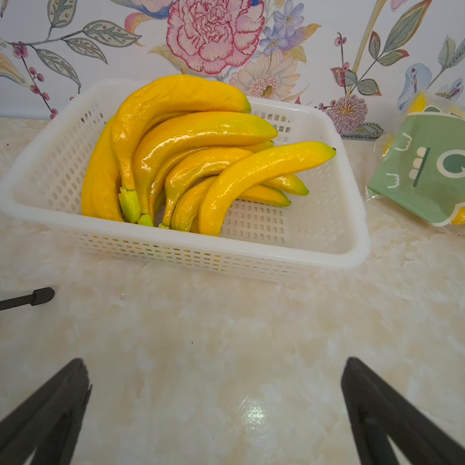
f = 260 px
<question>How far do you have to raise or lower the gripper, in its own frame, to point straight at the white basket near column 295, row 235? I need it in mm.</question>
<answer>The gripper should go 82mm down.</answer>
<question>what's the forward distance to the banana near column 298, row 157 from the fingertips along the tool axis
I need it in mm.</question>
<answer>I'd say 235mm.</answer>
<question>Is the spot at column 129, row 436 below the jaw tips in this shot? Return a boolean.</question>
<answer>True.</answer>
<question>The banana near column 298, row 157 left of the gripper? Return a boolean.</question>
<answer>false</answer>
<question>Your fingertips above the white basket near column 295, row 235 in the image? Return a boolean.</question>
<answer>False.</answer>
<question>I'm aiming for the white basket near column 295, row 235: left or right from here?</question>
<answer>right</answer>
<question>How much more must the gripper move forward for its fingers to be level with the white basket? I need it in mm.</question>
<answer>248mm along the approach axis.</answer>
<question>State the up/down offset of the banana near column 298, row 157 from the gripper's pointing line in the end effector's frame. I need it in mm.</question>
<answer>Jog 19mm up.</answer>
